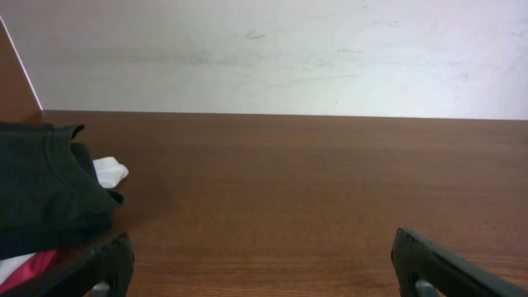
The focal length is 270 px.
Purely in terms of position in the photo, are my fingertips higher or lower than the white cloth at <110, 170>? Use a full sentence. The fingertips are lower in the photo.
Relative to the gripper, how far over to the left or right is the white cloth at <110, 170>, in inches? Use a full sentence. To line the gripper up with the white cloth at <110, 170>, it needs to move 8.6 in left.
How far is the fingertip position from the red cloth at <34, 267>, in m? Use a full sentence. The red cloth at <34, 267> sits 0.288 m from the gripper's fingertips.
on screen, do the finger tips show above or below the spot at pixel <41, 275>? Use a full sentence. In the image, the finger tips are above the spot at pixel <41, 275>.
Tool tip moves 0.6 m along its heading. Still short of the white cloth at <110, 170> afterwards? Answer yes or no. No.
